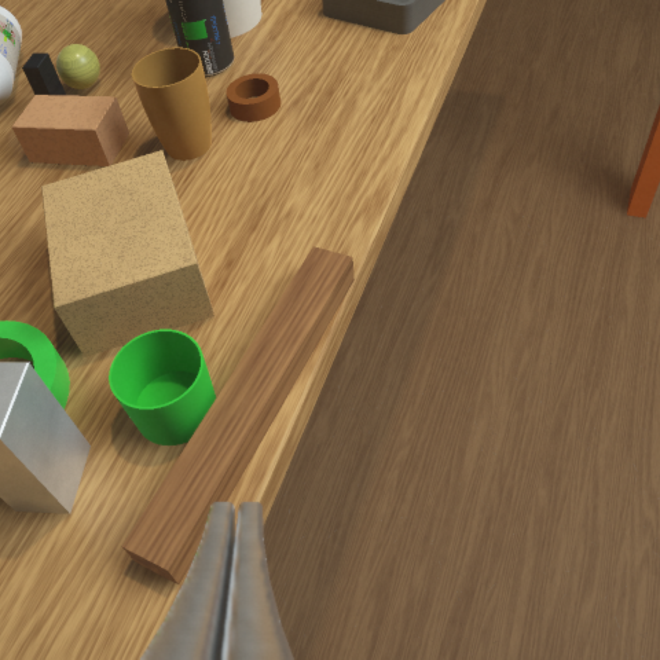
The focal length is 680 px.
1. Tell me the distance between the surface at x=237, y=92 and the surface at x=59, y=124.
Approx. 6.5 inches.
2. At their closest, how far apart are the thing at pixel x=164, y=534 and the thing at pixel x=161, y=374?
Approx. 0.2 inches.
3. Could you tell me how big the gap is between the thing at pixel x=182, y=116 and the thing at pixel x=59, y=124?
Approx. 1.5 inches.
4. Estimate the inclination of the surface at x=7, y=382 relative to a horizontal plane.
Approx. 0 deg.
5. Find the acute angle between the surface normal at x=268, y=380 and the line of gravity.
Approx. 1 deg.
